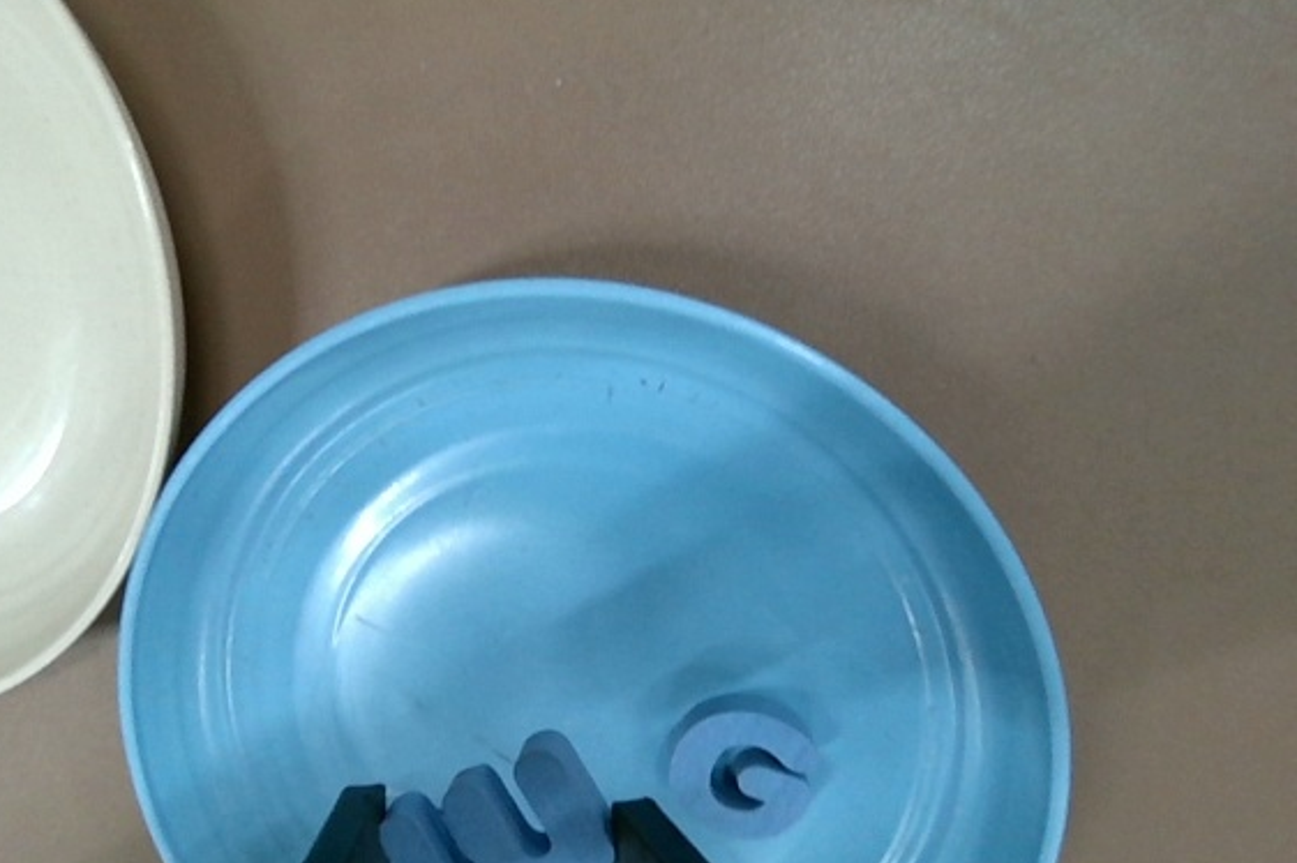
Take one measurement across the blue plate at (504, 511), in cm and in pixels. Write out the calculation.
Actual size ≈ 18.1 cm
Opposite edges: (127, 589), (1041, 614)
Size in the image = √((1041 - 127)² + (614 - 589)²) = 914 px
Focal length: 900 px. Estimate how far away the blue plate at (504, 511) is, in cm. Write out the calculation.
Distance = focal length × actual size / size in the image = 900 × 18.1 / 914 = 17.8 cm
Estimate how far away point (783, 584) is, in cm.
18.9
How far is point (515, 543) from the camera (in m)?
0.20
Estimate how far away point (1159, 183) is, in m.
0.16
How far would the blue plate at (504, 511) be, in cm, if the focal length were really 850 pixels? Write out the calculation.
Distance = focal length × actual size / size in the image = 850 × 18.1 / 914 = 16.8 cm
